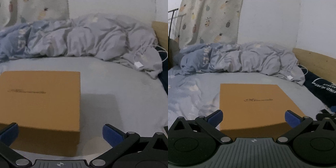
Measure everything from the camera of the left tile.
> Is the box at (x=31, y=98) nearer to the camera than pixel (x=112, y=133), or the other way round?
Pixel (x=112, y=133).
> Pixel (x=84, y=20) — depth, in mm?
~1179 mm.
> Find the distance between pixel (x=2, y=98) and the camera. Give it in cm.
~29.7 cm.
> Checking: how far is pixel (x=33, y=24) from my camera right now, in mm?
~1251 mm.
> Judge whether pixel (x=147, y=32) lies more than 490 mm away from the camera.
Yes.
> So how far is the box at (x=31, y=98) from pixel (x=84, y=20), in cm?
~110.6 cm.
